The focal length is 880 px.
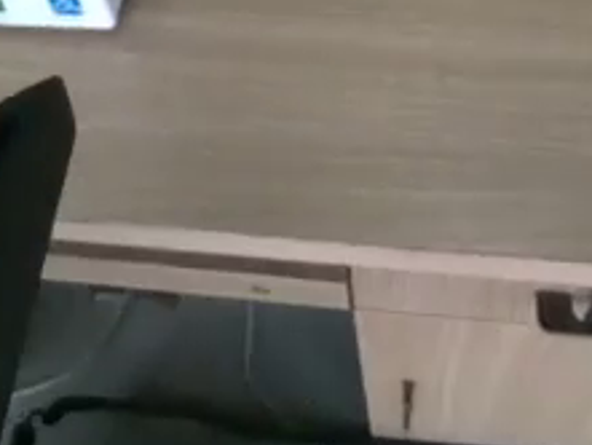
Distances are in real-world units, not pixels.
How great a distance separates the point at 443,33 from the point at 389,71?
0.038 meters

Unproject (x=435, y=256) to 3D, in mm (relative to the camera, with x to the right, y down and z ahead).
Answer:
(67, 15, 413)

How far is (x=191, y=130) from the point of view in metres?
0.444

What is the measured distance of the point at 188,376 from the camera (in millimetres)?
1071

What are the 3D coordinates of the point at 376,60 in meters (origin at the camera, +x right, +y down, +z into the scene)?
(0.043, -0.086, 0.455)

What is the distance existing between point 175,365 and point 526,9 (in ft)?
2.385

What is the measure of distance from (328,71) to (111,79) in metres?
0.114

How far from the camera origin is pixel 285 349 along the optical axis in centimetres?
107.5

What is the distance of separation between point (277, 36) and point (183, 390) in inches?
26.72

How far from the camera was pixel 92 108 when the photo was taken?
45.2 cm

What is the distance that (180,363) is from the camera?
107.8 centimetres

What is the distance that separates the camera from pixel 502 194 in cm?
42.2

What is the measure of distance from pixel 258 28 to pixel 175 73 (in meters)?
0.051

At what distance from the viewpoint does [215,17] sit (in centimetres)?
47.2

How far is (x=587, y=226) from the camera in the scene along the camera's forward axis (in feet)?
1.358

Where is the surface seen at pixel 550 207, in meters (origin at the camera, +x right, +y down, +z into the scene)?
(0.124, -0.008, 0.418)

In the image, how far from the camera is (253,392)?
1.056 meters

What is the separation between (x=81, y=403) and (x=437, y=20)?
2.478 ft
